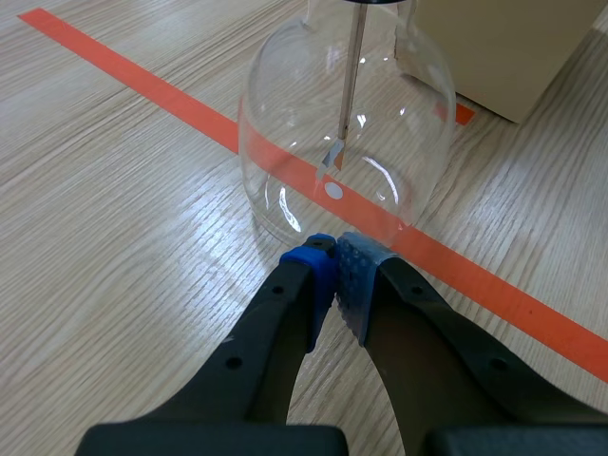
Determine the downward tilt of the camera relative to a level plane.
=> 56 deg
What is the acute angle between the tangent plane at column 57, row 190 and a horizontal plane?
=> 0 deg
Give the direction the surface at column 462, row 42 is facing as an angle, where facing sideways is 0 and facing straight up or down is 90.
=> 1 deg
